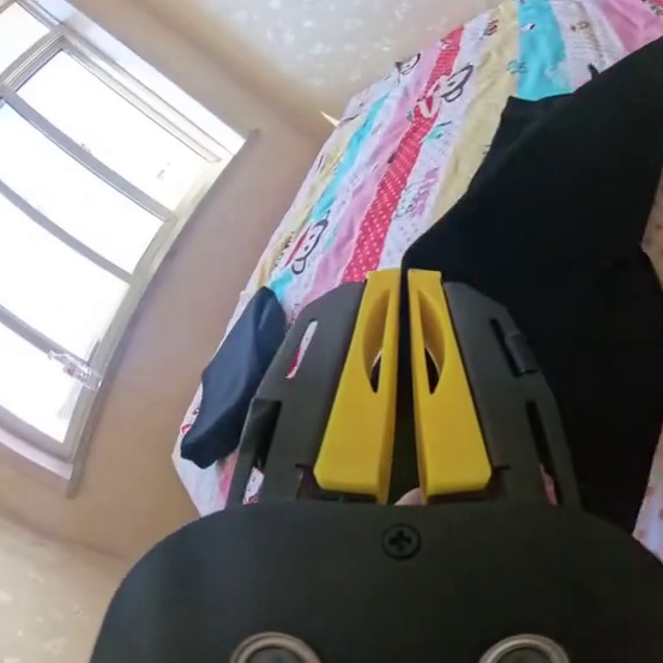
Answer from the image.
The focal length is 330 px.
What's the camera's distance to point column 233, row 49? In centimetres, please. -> Point column 233, row 49 sits about 130.1 centimetres away.
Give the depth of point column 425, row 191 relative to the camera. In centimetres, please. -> About 51.4 centimetres.
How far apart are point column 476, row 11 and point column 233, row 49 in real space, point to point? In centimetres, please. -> It comes to 119.9 centimetres.
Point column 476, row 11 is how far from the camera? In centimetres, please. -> Roughly 75.6 centimetres.
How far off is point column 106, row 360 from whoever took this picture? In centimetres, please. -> Point column 106, row 360 sits about 127.8 centimetres away.
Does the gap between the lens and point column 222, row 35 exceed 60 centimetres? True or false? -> true
